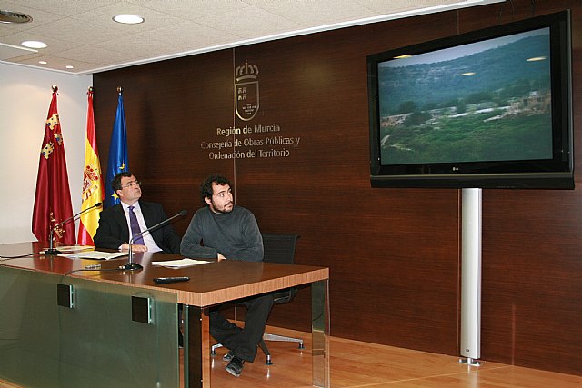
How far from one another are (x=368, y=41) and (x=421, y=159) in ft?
3.76

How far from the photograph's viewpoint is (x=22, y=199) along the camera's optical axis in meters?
5.99

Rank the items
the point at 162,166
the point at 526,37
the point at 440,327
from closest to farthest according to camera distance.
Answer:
1. the point at 526,37
2. the point at 440,327
3. the point at 162,166

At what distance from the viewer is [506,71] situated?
11.6ft

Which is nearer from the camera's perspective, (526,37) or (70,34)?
(526,37)

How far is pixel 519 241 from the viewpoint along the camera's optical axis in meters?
3.95

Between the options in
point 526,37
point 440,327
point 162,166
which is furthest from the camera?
point 162,166

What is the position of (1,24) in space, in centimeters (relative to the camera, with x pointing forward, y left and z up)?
(445, 220, 128)

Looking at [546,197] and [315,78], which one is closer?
[546,197]

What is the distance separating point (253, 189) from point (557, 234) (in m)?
2.58

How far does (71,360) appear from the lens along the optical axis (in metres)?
3.37

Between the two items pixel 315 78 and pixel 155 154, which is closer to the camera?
pixel 315 78

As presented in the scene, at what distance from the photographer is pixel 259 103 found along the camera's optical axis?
5230 mm

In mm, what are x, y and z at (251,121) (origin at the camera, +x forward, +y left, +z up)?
(5301, 357, 657)

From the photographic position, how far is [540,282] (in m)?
3.88

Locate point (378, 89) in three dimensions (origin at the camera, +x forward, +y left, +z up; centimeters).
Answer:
(420, -63, 75)

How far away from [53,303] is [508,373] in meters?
2.92

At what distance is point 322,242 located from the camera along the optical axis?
4.86 m

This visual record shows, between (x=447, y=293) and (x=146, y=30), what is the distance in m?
3.04

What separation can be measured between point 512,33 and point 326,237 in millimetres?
2146

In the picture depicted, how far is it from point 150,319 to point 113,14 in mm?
2336

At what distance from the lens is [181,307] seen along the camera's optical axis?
111 inches

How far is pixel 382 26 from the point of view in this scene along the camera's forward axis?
450 centimetres
